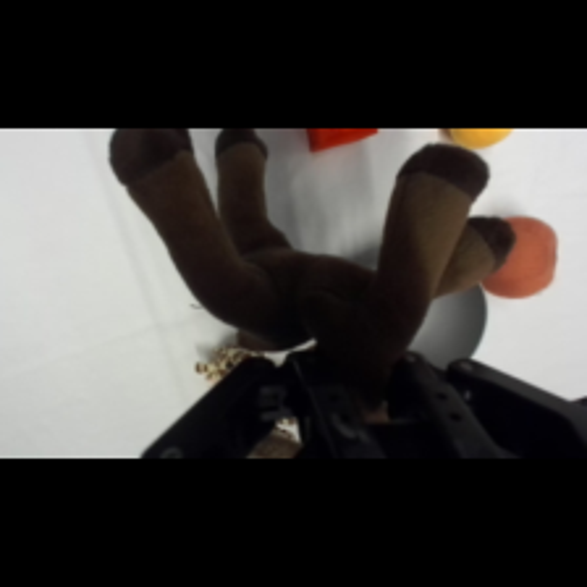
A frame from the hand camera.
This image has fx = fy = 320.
Operator: i need the depth for the surface at (302,205)
In m, please.
Robot: 0.358
Operator: The surface at (549,357) is how far from the camera in m?
Robot: 0.466
Operator: What's the straight distance from the surface at (549,357) over to the surface at (82,245) in m?
Robot: 0.634
Operator: What distance is the surface at (32,289) from the camera at in m?
Robot: 0.354
Operator: What distance separates the surface at (90,229) from the camera in m?
Robot: 0.341
Operator: Tell me how far into the scene the surface at (344,150) sits, measured from the camera. In m, please.
Robot: 0.345
